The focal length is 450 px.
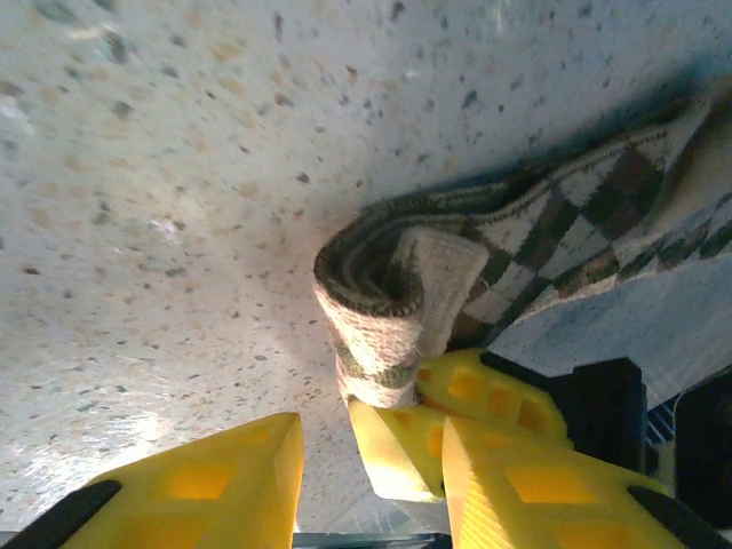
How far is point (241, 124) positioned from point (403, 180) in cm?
4.1

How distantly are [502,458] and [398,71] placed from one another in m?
0.071

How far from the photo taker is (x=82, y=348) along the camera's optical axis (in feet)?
0.337

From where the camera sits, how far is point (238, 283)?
0.108 metres

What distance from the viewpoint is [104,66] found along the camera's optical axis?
64 mm

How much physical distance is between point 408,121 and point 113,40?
0.055 metres

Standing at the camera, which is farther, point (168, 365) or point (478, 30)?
point (168, 365)

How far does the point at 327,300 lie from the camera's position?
0.101m

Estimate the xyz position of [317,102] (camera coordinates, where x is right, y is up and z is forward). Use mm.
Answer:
(-9, 32, 82)

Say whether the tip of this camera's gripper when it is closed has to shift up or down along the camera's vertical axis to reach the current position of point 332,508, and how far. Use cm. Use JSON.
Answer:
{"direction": "down", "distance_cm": 13.0}

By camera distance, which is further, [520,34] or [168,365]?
[168,365]

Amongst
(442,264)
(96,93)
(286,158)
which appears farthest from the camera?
(442,264)

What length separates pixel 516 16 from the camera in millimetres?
86

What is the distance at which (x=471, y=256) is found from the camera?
11.6 centimetres

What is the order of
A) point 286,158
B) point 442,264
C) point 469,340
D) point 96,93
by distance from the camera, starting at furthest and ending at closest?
point 469,340 > point 442,264 > point 286,158 > point 96,93

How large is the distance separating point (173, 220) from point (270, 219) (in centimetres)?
2.0

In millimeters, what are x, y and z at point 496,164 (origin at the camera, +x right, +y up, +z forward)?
(34, 29, 115)

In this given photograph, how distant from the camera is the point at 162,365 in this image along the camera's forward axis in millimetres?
119

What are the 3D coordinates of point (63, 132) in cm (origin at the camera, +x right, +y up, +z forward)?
(-4.7, 2.2, 6.8)

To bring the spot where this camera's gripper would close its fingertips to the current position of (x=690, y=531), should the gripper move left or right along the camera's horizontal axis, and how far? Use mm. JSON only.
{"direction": "right", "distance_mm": 38}

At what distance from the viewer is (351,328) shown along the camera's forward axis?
103 millimetres

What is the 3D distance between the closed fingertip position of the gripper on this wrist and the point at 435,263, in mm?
44

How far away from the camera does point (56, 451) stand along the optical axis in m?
0.128

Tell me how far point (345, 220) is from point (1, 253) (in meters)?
0.067

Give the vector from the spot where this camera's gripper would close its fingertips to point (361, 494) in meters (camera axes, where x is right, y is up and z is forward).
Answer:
(-0.004, -0.124, 0.224)

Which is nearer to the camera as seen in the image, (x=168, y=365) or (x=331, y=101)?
(x=331, y=101)

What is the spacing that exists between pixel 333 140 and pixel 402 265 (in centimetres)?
3.4
